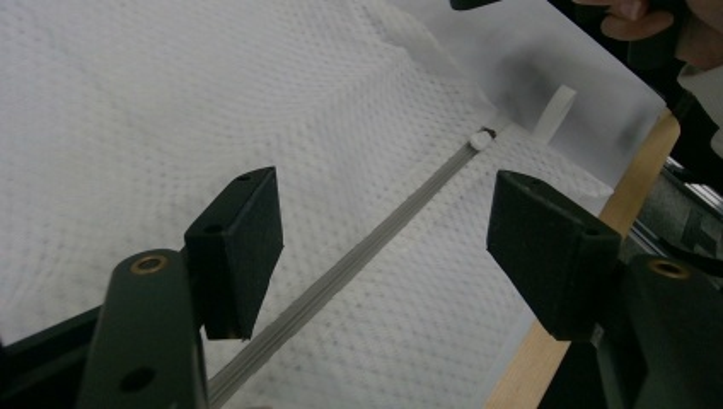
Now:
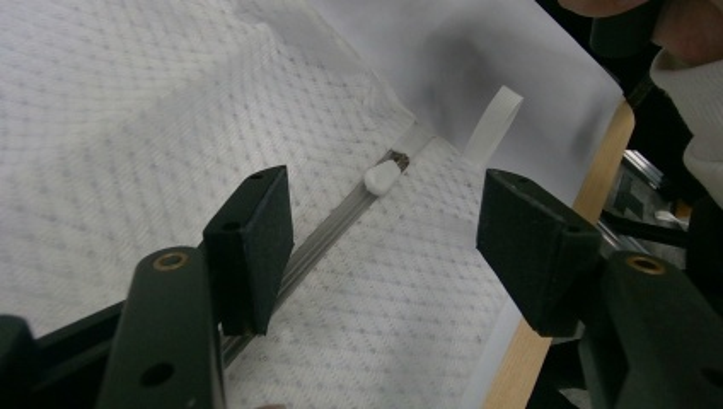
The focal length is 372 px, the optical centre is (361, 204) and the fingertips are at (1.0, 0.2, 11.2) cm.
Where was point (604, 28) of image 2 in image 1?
[637, 48]
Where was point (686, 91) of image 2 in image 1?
[704, 90]
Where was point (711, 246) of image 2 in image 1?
out of view
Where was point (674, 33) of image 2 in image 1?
[690, 49]
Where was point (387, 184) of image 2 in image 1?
[484, 144]
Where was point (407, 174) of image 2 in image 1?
[496, 141]
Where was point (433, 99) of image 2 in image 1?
[509, 100]
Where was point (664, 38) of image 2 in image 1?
[684, 54]
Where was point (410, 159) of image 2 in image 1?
[496, 133]
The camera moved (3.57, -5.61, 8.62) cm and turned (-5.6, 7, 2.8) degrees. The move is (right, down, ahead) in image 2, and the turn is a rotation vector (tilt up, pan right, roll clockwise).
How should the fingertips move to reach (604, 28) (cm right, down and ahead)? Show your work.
In image 1: (637, 48)
Lens distortion: small
Without the rotation = (637, 48) rotated by (5.6, -7, -2.8) degrees = (575, 6)
Disparity in x = 575 − 604 = -29 px
Pixels from centre = 575 − 361 = 214 px
Depth = (focal length × move right − pixels from centre × move ahead) / disparity = (372 × 3.57 − 214 × 8.62) / (-29) = (1328.04 − 1844.68) / (-29) = -516.64 / (-29) = 17.8 cm
Right of the camera ≈ 11.7 cm
Down from the camera ≈ -8.6 cm
From the fingertips = (right, down, depth) − fingertips = (11.7, -8.6, 17.8) − (1.0, 0.2, 11.2) = (10.7, -8.8, 6.6) cm
If I closed now, would that point be between the fingertips? no
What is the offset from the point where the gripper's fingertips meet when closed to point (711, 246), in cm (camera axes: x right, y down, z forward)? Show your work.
In image 1: out of view, so can't triangulate
Estimated depth ≈ 20.9 cm
Right of the camera ≈ 19.9 cm
Down from the camera ≈ 2.4 cm
From the fingertips = (right, down, depth) − fingertips = (19.9, 2.4, 20.9) − (1.0, 0.2, 11.2) = (18.9, 2.2, 9.7) cm
If I closed now, would that point be between the fingertips? no
